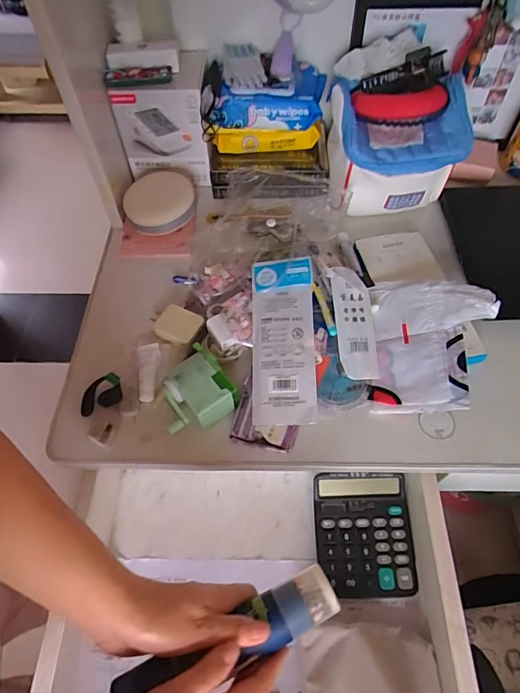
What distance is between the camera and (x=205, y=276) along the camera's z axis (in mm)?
565

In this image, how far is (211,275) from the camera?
1.840ft

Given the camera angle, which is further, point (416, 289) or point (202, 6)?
point (202, 6)

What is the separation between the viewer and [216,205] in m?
0.726

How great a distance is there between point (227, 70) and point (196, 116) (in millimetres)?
77

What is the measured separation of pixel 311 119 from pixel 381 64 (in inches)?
4.62

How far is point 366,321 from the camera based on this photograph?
0.540 meters

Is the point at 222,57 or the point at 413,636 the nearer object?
the point at 413,636

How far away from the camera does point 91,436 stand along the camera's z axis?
490mm

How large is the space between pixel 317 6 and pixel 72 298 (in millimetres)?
1308

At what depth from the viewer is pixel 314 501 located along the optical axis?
0.559 m

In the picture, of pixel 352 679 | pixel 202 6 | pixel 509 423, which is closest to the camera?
pixel 352 679

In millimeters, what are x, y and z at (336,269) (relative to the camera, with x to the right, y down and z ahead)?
(99, -99, 559)

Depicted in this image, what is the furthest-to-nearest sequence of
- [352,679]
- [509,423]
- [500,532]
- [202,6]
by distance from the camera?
1. [500,532]
2. [202,6]
3. [509,423]
4. [352,679]

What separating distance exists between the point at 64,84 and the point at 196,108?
0.582 ft

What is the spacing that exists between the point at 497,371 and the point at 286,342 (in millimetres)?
274

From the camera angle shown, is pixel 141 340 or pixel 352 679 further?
pixel 141 340

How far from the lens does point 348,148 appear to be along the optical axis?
1.967 ft

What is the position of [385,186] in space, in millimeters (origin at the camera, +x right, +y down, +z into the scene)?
(181, -230, 628)

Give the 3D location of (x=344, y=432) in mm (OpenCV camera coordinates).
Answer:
(96, 98, 497)

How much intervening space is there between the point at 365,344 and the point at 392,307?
2.59 inches

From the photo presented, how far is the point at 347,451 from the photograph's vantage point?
48.4cm

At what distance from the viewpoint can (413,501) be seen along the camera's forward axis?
54.7 centimetres
